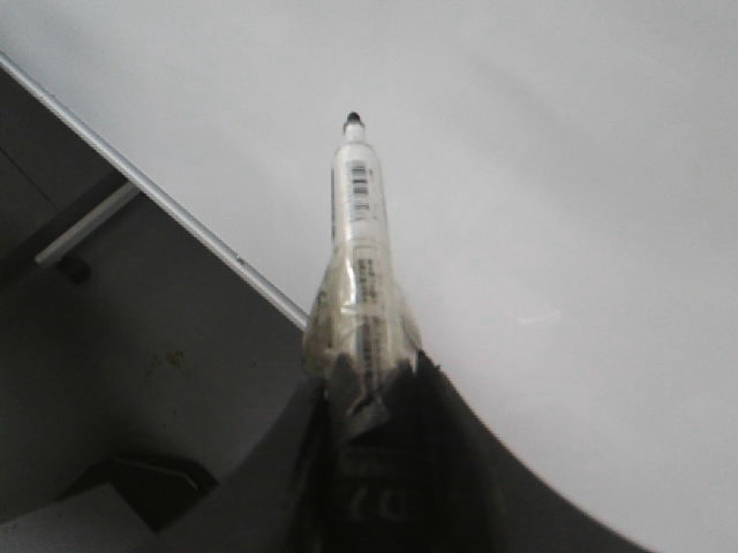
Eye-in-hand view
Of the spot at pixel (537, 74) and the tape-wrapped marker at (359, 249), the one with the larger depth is the spot at pixel (537, 74).
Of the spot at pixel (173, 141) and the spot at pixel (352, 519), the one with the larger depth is the spot at pixel (173, 141).
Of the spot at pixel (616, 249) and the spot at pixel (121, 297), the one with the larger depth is the spot at pixel (121, 297).
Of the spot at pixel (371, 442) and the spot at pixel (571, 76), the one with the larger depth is the spot at pixel (571, 76).
